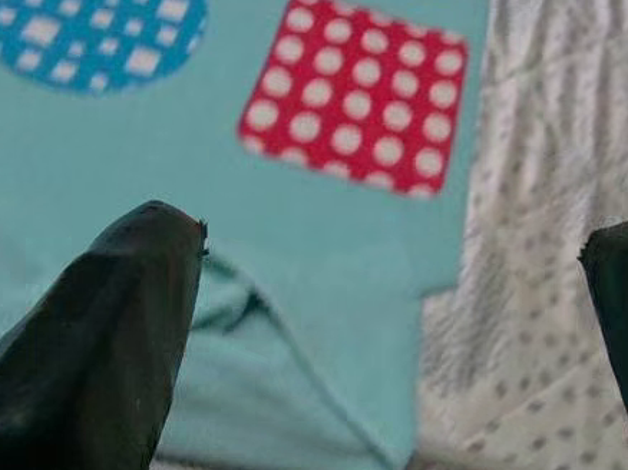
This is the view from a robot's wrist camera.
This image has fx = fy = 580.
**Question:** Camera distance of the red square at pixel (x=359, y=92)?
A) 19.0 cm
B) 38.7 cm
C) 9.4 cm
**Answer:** B

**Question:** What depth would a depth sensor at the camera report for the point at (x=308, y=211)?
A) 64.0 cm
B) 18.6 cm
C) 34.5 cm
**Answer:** C

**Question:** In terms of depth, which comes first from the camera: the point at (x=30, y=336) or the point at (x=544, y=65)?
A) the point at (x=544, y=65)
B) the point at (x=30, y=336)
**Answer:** B

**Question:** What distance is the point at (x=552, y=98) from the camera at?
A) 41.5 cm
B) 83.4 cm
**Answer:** A

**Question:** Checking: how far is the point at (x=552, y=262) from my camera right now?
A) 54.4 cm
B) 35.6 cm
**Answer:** B

